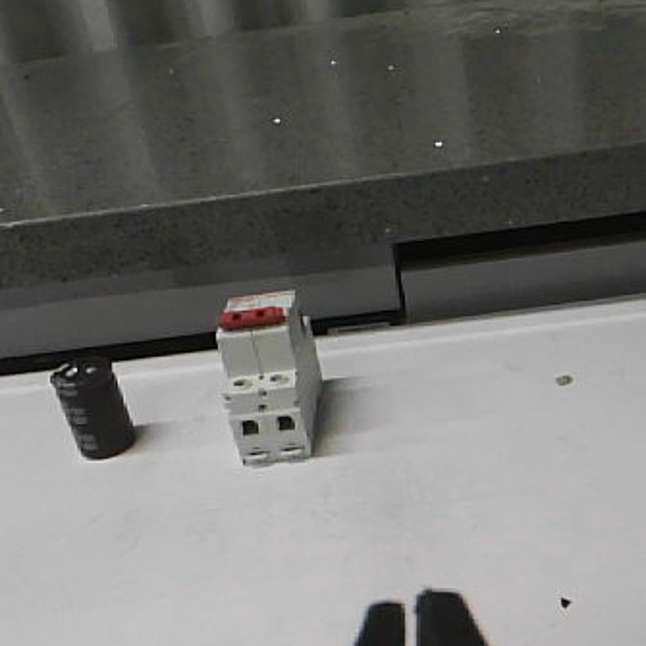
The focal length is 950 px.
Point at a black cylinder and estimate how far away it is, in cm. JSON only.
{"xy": [83, 384], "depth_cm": 47.0}
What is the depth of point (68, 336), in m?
0.576
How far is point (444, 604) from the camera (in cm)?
10.8
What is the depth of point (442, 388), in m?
0.503
